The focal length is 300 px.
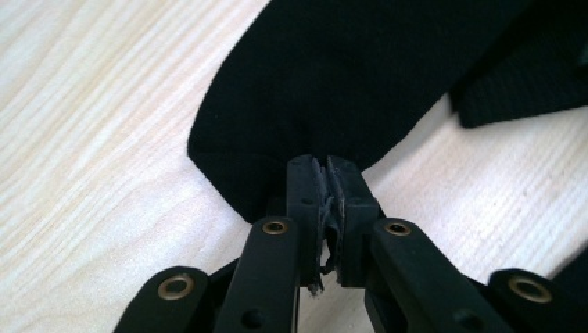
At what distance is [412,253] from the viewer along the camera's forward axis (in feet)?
0.20

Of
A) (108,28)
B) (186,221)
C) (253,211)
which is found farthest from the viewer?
(108,28)

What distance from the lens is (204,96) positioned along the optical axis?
4.90 inches

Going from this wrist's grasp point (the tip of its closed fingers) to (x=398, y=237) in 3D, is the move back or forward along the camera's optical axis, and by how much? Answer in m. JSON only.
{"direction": "back", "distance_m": 0.047}

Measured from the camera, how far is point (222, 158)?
104mm

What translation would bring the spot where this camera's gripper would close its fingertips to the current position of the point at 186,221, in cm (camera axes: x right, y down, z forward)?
(-5.2, 1.4, 0.5)

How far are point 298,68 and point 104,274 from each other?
109 millimetres

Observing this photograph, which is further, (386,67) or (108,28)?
(108,28)

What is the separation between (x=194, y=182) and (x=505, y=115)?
124 mm

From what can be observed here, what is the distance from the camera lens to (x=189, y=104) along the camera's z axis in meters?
0.13

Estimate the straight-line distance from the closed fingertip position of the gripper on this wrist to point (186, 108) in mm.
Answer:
68

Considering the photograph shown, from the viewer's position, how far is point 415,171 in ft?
0.38

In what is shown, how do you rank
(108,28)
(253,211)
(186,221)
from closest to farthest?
1. (253,211)
2. (186,221)
3. (108,28)

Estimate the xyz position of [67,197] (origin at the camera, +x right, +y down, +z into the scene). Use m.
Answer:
(-0.096, 0.013, 0.127)

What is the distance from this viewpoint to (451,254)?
0.348ft

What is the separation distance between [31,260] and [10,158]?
48 millimetres

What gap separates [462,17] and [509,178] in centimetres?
6.8

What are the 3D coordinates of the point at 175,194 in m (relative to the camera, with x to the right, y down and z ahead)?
(-0.048, 0.011, 0.122)

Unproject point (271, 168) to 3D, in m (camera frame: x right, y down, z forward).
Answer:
(-0.008, 0.001, 0.101)

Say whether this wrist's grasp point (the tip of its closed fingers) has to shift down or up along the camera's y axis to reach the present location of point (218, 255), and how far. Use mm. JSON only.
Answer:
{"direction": "down", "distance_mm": 26}

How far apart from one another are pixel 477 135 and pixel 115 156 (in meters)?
0.15

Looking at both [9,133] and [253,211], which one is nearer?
[253,211]

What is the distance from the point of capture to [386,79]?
0.351ft

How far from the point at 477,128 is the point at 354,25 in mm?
62

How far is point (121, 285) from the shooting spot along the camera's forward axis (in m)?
0.12

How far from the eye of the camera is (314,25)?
11.8 centimetres

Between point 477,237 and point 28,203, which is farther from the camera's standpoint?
point 28,203
